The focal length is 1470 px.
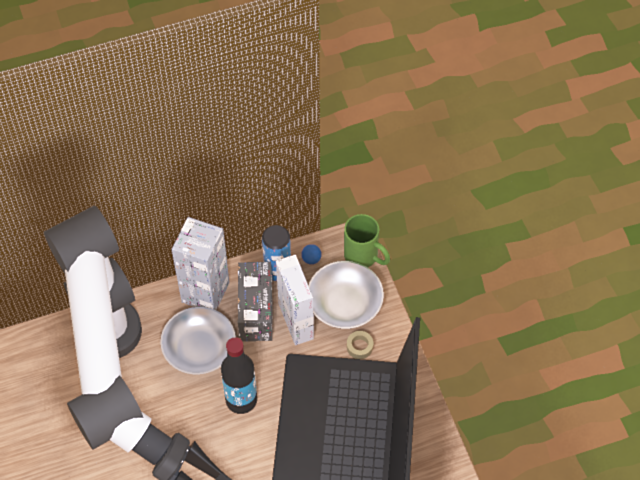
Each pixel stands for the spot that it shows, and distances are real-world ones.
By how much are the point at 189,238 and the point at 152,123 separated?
378mm

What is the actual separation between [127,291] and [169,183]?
559 mm

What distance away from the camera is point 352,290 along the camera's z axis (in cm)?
284.9

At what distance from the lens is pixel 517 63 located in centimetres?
402.3

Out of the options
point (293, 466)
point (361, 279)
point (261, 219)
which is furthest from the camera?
point (261, 219)

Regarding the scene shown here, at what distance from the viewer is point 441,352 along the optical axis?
358.5 cm

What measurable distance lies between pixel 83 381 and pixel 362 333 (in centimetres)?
57.9

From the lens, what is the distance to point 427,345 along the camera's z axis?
3.594m

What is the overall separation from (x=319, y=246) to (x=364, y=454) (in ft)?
1.482

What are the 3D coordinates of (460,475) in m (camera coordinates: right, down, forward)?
(0.255, 0.428, 2.662)

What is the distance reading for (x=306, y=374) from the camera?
2751 millimetres

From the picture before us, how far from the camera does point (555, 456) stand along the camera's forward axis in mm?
3448

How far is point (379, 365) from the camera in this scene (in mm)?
2760

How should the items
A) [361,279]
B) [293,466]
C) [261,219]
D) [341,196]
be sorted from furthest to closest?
1. [341,196]
2. [261,219]
3. [361,279]
4. [293,466]

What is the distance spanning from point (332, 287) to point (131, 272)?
729mm

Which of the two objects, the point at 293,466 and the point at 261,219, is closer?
the point at 293,466

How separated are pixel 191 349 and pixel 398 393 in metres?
0.410

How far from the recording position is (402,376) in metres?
2.653

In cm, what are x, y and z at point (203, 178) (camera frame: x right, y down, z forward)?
(-25.3, -13.4, 318.6)

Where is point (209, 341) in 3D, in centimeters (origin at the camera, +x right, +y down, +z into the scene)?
(-21.1, 19.4, 279.5)

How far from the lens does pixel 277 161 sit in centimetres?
323.1

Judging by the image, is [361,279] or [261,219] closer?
[361,279]
